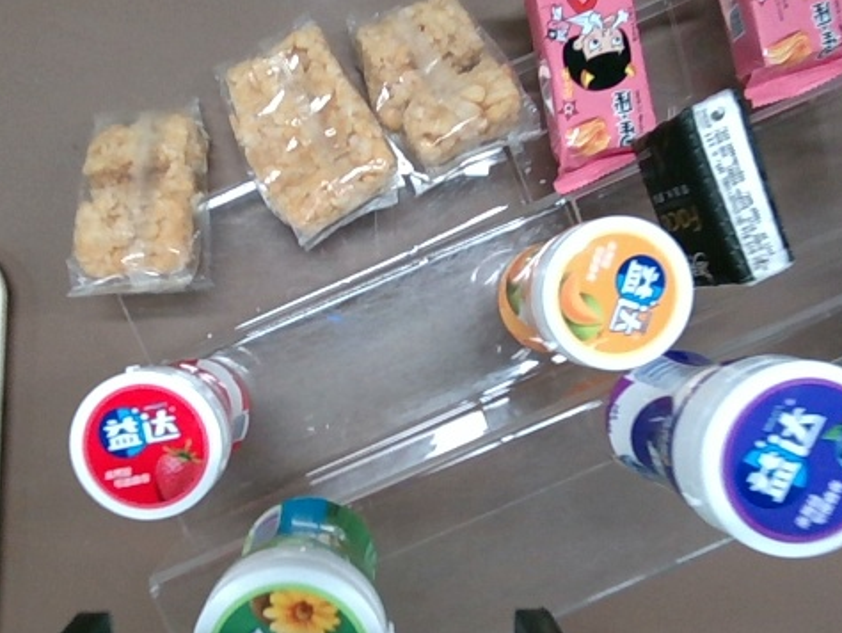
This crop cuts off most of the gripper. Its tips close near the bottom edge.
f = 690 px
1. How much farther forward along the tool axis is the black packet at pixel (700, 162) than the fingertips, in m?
About 0.13 m along the axis.
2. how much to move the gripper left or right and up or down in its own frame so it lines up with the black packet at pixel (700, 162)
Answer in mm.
Shift 141 mm to the right and 124 mm up.
